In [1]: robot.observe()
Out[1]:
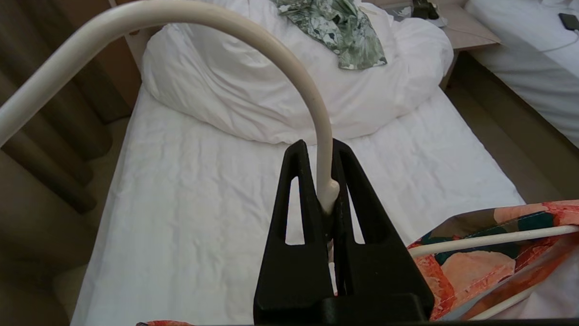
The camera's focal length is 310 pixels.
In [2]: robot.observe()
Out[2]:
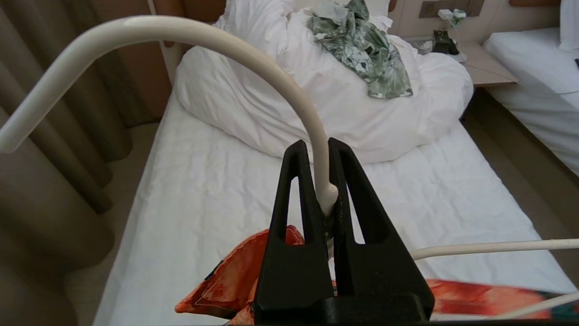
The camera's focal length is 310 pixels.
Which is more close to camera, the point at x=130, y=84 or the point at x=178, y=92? the point at x=178, y=92
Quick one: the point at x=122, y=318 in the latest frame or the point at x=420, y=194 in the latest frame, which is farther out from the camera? the point at x=420, y=194 in the latest frame
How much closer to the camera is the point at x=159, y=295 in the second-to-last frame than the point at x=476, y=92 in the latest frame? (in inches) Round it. 54 in
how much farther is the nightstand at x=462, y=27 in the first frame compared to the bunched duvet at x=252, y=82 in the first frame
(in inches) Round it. approx. 27 in
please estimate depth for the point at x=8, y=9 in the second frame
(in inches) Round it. approx. 44 in
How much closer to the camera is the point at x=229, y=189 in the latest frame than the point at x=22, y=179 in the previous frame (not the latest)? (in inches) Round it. 6 in
